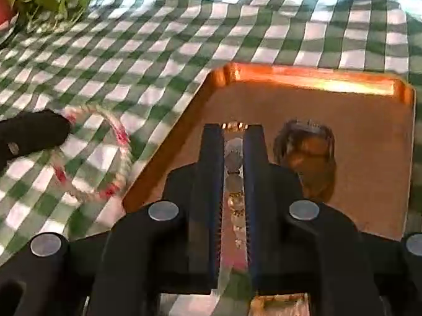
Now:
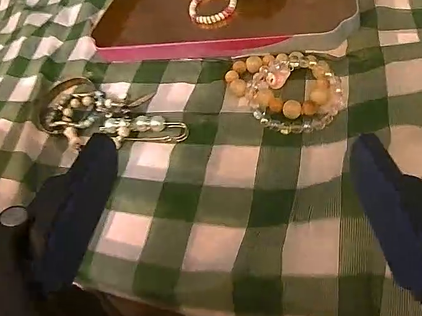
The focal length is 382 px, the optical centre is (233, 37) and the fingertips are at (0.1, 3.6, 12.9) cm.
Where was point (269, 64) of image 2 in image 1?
[295, 301]
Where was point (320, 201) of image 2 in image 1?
out of view
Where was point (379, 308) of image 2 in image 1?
out of view
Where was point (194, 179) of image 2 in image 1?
out of view
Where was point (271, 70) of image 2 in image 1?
[295, 308]
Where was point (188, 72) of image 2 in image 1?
[216, 281]
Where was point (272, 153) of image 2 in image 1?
out of view
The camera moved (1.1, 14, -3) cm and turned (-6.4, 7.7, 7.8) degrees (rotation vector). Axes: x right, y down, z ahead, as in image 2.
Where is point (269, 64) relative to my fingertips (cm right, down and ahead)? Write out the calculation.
Match in image 1: (295, 301)
Lens distortion: too large to triangulate
Depth ≈ 28.2 cm
Right of the camera = (x - centre x) * depth / focal length = (269 - 233) * 28.2 / 382 = 2.7 cm
Down from the camera = (y - centre y) * depth / focal length = (64 - 37) * 28.2 / 382 = 2.0 cm
From the fingertips = (right, down, depth) - fingertips = (2.7, 2.0, 28.2) - (0.1, 3.6, 12.9) = (2.6, -1.6, 15.3) cm
Would the fingertips close on that exact spot? no
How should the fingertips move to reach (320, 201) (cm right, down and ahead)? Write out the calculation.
Match in image 1: out of view, so can't triangulate
Depth ≈ 19.2 cm
Right of the camera ≈ 4.8 cm
Down from the camera ≈ 9.0 cm
From the fingertips = (right, down, depth) - fingertips = (4.8, 9.0, 19.2) - (0.1, 3.6, 12.9) = (4.7, 5.4, 6.3) cm
Would the fingertips close on that exact spot? no
